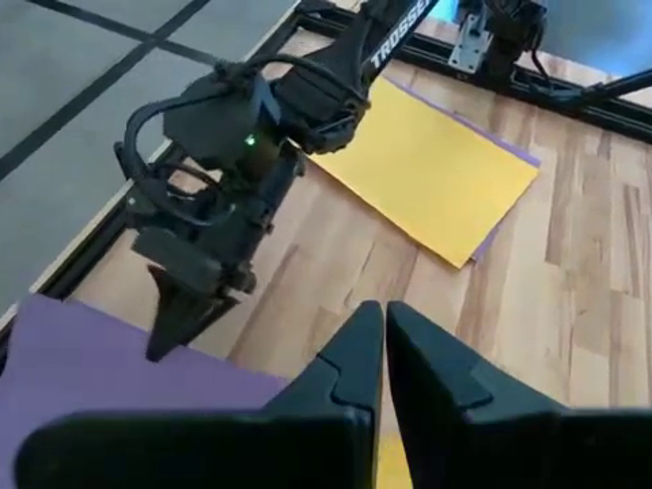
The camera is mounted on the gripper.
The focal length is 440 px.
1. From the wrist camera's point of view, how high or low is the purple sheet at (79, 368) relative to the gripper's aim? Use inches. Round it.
down by 8
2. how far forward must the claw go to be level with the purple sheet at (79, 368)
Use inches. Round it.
11
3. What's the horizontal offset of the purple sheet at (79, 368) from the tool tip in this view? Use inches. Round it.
left by 11
